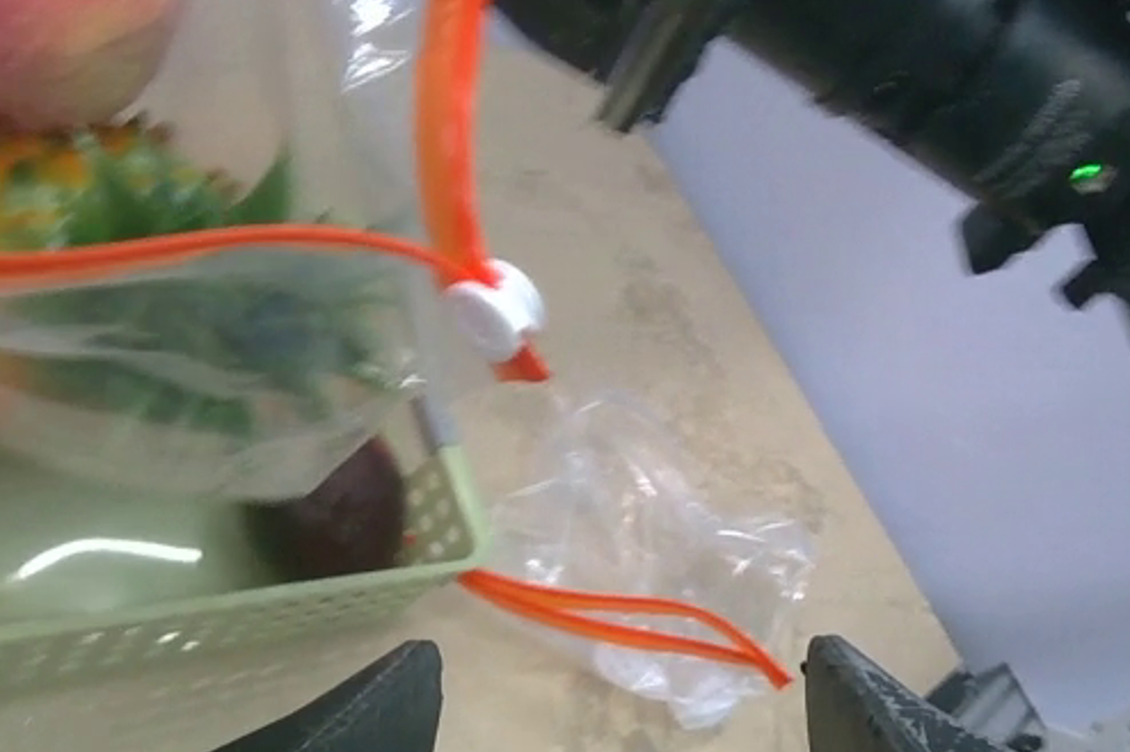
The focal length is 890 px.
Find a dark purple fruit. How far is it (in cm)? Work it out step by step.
Location: (341, 531)
Edges: (269, 564), (404, 491)
Span in pixels = sqrt((404 - 269)^2 + (564 - 491)^2) = 153 px
Physical span: about 6.6 cm
Depth = focal length * physical span / span in pixels = 890 * 6.6 / 153 = 38.4 cm
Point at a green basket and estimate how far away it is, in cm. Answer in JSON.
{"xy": [1, 659], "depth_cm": 29.7}
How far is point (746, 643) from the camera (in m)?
0.547
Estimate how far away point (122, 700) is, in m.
0.356
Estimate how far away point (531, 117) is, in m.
0.789
